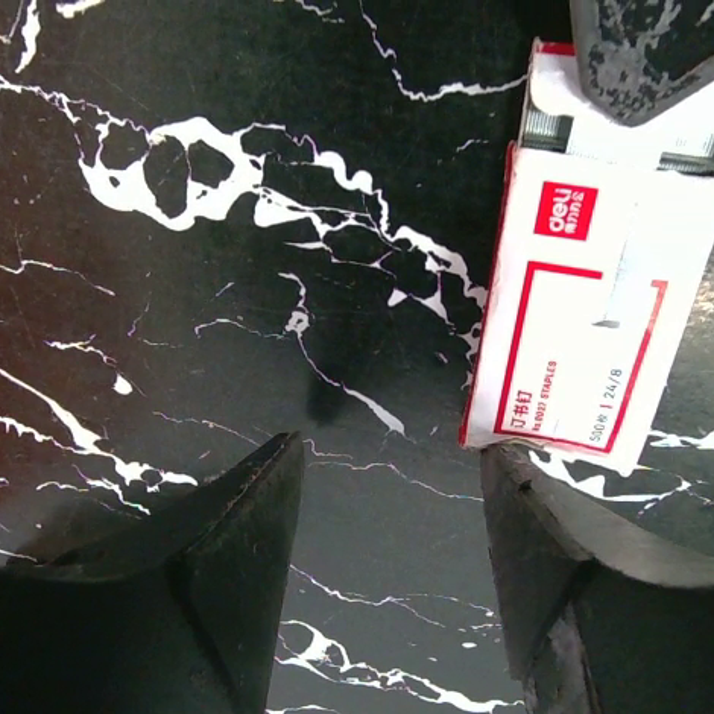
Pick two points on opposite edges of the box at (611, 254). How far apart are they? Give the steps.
Real size ~ 3.8 cm
Edge pixels: (500, 228), (701, 275)
Size in the image = sqrt((701 - 500)**2 + (275 - 228)**2) = 206 px
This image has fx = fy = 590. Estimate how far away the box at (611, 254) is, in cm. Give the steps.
Depth = focal length * real size / size in the image = 590 * 3.8 / 206 = 10.9 cm
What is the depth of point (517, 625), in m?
0.107
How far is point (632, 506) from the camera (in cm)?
15.3
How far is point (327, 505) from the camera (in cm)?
17.2
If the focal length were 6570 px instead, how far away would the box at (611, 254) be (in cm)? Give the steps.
Depth = focal length * real size / size in the image = 6570 * 3.8 / 206 = 121.2 cm
